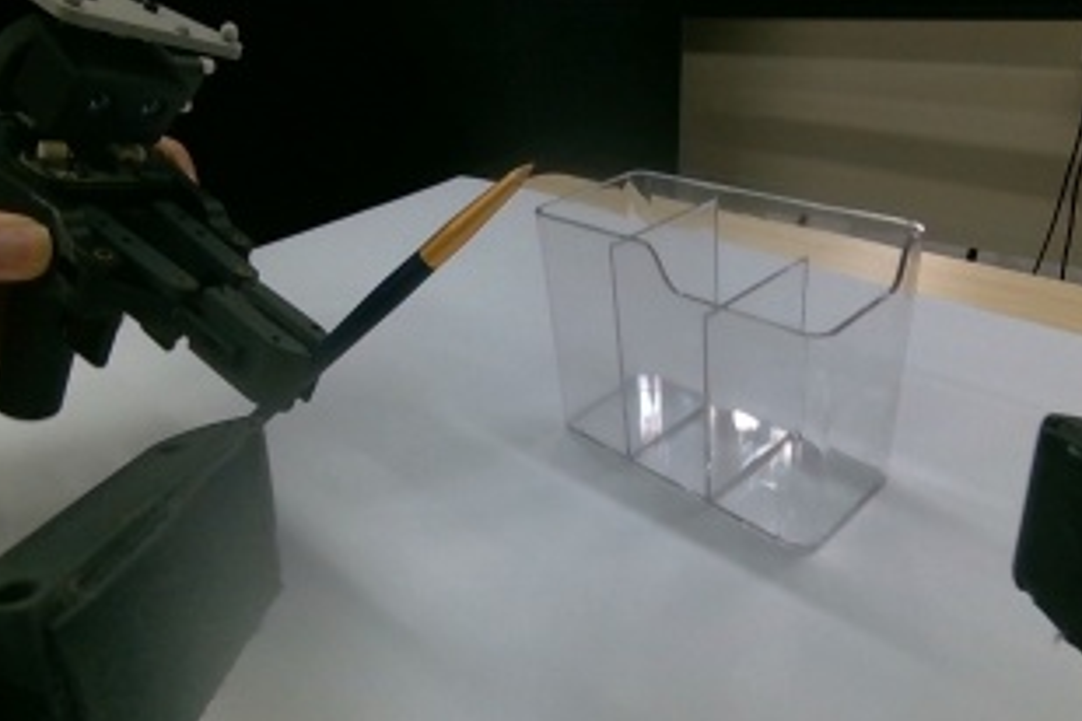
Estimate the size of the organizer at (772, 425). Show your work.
Real span ≈ 13.0 cm
Edges: (555, 328), (899, 391)
Apparent span = √((899 - 555)² + (391 - 328)²) = 350 px
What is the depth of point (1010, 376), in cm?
33.6
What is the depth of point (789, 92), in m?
1.586
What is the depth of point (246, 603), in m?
0.074
